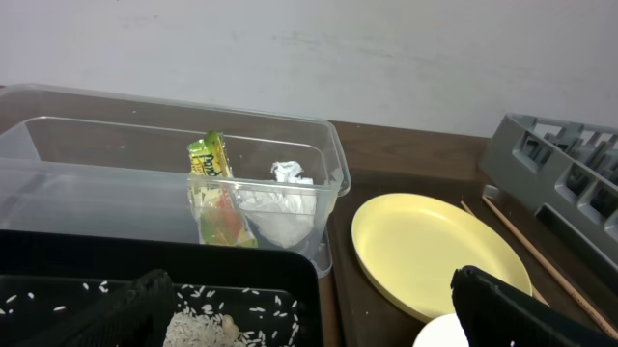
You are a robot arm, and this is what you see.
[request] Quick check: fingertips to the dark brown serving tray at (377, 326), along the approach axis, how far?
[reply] Approx. 4 inches.
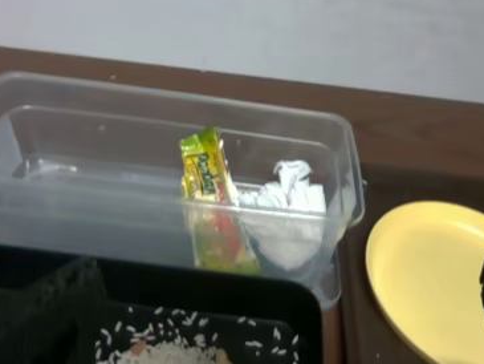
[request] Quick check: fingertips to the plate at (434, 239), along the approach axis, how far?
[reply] Approx. 10 inches.
